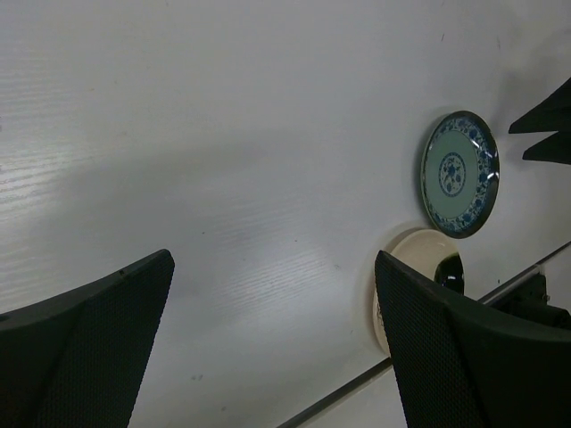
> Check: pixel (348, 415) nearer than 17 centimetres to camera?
Nope.
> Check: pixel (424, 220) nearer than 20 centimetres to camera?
Nope.
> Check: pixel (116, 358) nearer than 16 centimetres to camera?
Yep.
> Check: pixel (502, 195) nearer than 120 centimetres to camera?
Yep.
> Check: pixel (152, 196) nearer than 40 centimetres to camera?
Yep.
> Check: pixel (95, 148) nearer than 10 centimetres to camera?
Nope.
